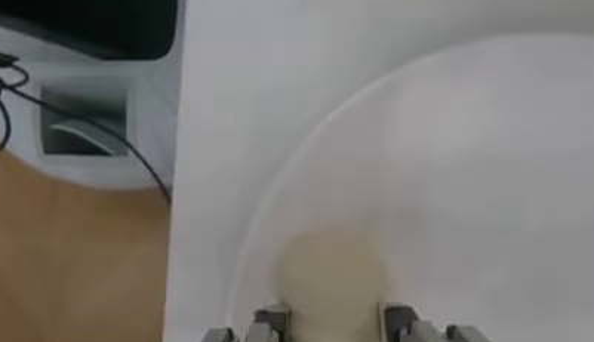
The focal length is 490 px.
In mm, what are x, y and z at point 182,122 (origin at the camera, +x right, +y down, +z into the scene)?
(-69, -29, 302)

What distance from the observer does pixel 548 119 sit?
0.248 metres

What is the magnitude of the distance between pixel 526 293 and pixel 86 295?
3.573 feet

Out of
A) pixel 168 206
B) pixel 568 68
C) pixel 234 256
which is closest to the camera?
pixel 568 68

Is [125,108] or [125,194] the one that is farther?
[125,194]

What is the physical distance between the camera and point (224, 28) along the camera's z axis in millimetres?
302

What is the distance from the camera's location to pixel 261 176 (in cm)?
28.9

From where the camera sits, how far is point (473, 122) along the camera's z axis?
0.254 metres

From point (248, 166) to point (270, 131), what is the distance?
25 millimetres

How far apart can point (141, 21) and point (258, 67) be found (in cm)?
61.2

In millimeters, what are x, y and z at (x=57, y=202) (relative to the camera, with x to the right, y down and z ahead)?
(-561, 74, 1163)

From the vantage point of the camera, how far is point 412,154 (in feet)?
0.849

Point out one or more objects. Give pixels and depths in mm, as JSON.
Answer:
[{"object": "plate", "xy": [574, 221], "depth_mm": 247}]

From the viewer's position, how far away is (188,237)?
0.293 m

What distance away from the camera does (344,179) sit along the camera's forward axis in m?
0.260

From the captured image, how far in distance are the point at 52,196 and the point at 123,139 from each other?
1.336 feet

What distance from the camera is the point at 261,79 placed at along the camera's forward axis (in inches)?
11.61

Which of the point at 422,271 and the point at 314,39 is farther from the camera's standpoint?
the point at 314,39
